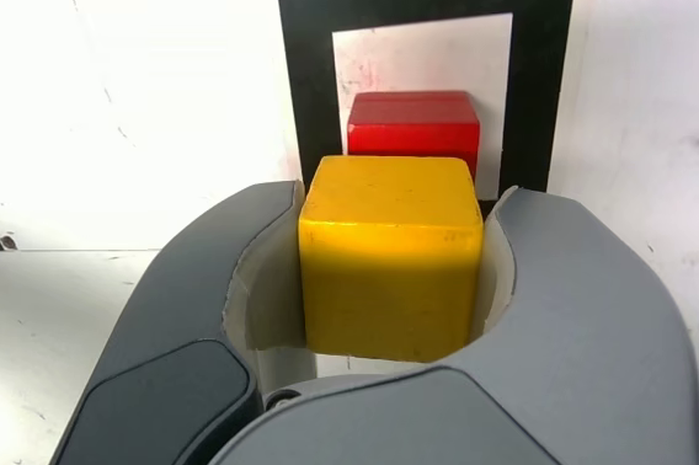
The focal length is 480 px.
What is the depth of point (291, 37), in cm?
17.6
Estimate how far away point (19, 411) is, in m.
0.335
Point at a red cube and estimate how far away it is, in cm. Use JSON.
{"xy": [426, 122], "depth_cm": 14.4}
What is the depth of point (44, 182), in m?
0.229
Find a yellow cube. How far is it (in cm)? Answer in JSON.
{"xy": [391, 224], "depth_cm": 10.3}
